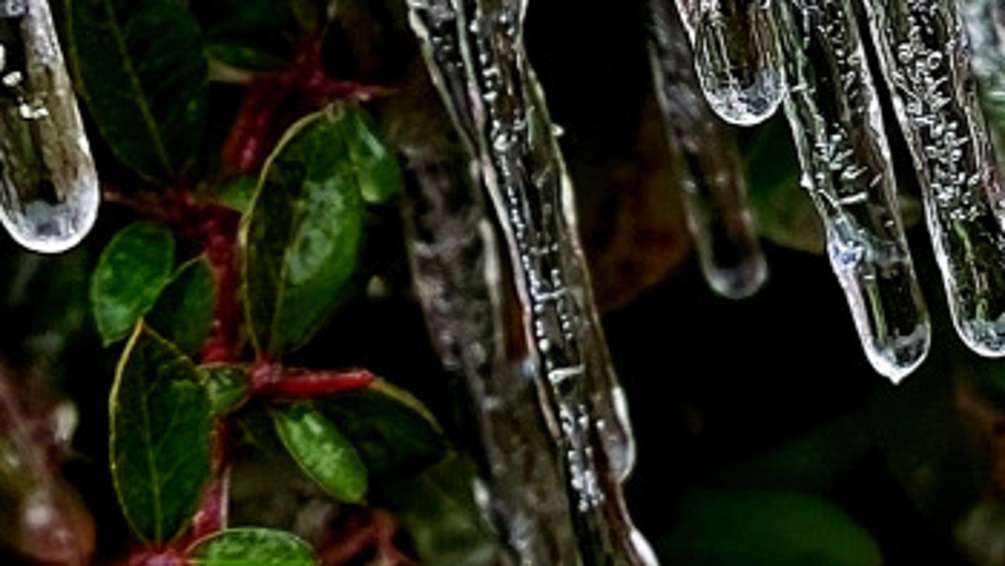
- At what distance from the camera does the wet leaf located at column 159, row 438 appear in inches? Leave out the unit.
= 12.0
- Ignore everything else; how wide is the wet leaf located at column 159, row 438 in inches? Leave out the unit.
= 0.4
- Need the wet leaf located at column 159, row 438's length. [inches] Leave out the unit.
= 0.8
